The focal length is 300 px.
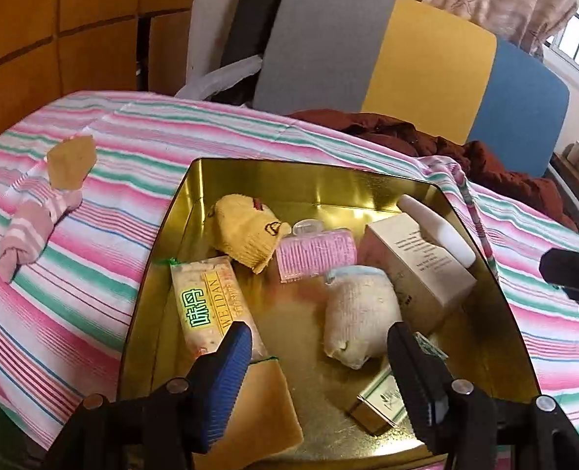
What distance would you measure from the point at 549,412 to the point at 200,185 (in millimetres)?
320

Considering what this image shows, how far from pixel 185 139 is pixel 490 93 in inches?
37.38

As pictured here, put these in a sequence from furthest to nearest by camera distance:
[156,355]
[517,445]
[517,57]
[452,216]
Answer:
[517,57] → [452,216] → [156,355] → [517,445]

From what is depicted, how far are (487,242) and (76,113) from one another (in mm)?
760

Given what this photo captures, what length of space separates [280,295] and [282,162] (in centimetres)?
13.5

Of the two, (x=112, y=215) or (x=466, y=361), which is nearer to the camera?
(x=466, y=361)

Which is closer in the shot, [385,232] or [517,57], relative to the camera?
[385,232]

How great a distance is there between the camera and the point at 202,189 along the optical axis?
12.13 inches

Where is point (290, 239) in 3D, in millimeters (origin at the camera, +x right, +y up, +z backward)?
(1, -4, -241)

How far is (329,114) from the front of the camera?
715mm

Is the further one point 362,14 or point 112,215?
point 362,14

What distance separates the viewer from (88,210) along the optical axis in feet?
0.95

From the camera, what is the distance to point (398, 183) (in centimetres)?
32.0

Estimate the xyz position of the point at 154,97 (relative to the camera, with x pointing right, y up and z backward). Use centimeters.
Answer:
(-28.6, 28.5, -53.5)

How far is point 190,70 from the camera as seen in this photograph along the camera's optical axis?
51.16 inches

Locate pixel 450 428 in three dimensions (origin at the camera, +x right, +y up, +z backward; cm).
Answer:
(4.0, -4.9, -5.6)

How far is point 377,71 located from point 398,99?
117 mm

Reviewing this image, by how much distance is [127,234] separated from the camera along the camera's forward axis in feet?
0.89

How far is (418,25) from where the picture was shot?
73.8 centimetres

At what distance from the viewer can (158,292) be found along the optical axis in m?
0.20

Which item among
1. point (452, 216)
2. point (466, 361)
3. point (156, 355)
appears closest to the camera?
point (156, 355)

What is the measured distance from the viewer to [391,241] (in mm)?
233

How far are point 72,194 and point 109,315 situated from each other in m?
0.17
